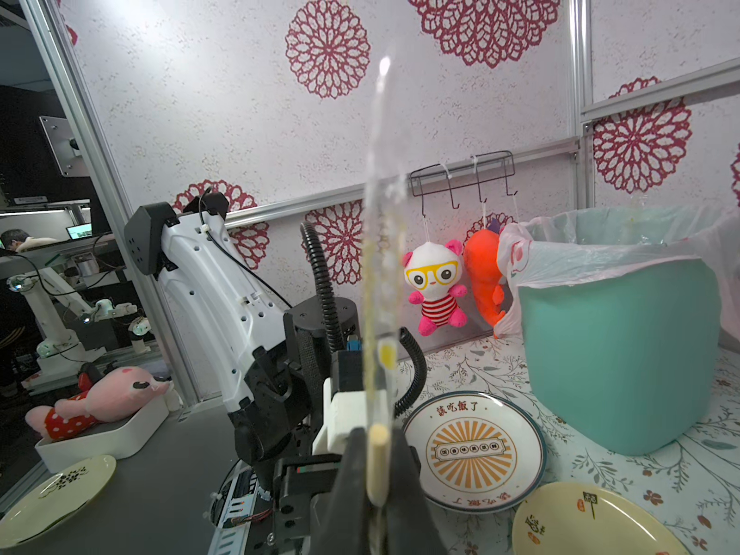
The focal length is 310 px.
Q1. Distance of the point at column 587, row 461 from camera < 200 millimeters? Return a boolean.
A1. False

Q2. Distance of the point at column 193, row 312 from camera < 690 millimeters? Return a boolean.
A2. True

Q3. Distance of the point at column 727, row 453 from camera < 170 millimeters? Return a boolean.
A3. False

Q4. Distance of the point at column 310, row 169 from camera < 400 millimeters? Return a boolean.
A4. False

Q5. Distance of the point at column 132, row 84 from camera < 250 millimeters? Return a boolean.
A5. False

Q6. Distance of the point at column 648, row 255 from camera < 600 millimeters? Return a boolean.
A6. True

